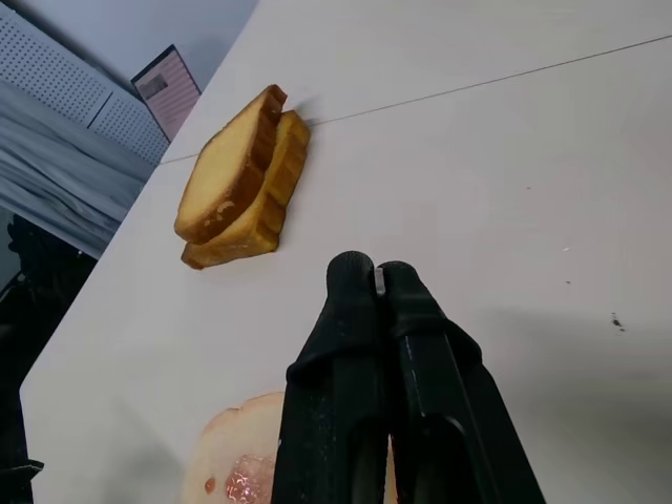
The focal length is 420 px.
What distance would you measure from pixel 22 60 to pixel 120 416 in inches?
49.11

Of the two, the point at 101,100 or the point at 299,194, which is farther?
the point at 101,100

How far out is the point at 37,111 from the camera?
1135mm

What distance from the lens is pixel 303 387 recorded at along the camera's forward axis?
6.3cm

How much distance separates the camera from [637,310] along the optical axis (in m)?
0.132

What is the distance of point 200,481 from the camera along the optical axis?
0.209 meters

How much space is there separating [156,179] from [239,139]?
1.072ft

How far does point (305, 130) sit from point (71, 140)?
113.1cm

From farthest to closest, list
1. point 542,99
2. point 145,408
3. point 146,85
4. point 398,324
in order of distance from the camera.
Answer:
point 146,85, point 145,408, point 542,99, point 398,324

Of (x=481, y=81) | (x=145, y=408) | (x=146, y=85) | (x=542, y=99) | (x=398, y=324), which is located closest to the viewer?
(x=398, y=324)

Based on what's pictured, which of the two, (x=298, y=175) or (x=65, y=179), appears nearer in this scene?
(x=298, y=175)

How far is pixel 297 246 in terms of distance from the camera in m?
0.274

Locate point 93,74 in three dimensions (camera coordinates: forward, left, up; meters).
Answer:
(1.210, 0.703, 0.532)

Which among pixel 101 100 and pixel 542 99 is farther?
pixel 101 100

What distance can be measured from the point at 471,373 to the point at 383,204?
0.176 metres

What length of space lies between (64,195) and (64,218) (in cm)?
6.7

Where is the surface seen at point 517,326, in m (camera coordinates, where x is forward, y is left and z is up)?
(0.155, -0.070, -0.027)

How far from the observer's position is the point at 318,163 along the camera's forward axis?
311mm

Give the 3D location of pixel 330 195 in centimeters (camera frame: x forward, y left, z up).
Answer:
(27.7, 0.1, 3.8)

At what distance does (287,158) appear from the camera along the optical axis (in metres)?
0.311

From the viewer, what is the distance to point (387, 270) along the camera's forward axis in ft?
0.307

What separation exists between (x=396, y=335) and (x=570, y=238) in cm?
12.2

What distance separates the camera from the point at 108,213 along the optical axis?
1185 mm
